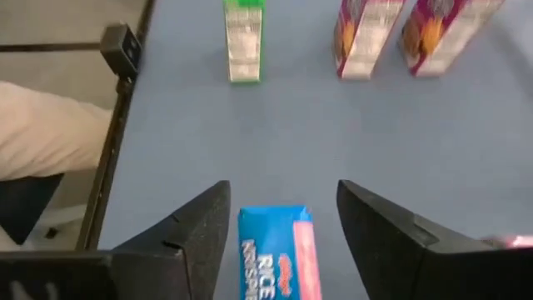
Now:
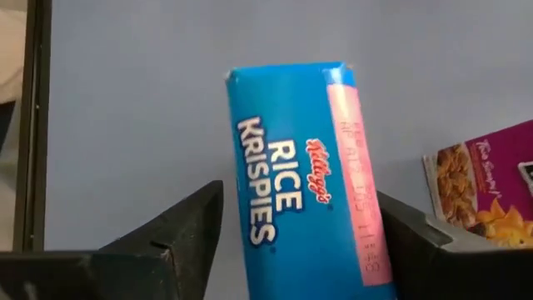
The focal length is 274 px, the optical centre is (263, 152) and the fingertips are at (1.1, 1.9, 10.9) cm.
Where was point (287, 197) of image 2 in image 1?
[266, 290]
